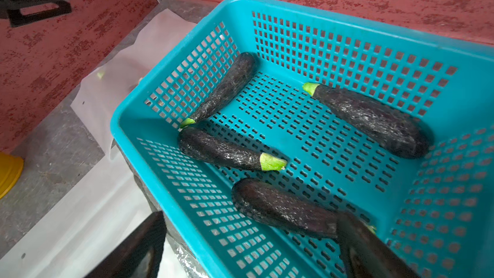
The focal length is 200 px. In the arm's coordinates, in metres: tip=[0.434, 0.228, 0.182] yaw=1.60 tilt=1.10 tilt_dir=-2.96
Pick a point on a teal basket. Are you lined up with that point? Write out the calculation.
Teal basket: pixel (449, 206)
Where the gripper would land if it went straight down: (292, 245)
Error right in the image ≈ 0.128 m
Error up in the image ≈ 0.018 m
Image right, in the arm's axes = (cos(yaw), sin(yaw)) = (cos(1.60), sin(1.60)) = (-0.029, 1.000)
Image up, in the arm's axes = (-sin(yaw), cos(yaw)) = (-1.000, -0.029)
Move = error right · image right + error up · image up = 0.128 · (-0.029, 1.000) + 0.018 · (-1.000, -0.029) = (-0.022, 0.127) m
New position = tip + move = (0.434, 0.228) + (-0.022, 0.127) = (0.412, 0.355) m
Length of the move = √((-0.022)² + 0.127²) = 0.129 m
Lined up (within 0.02 m)? 0.129 ≥ 0.02, so no
